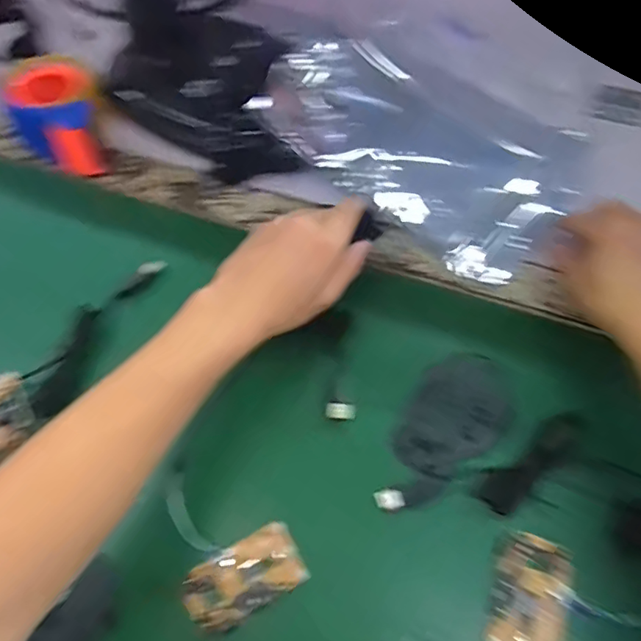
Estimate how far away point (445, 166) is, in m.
0.486
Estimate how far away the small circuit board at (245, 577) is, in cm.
38.8
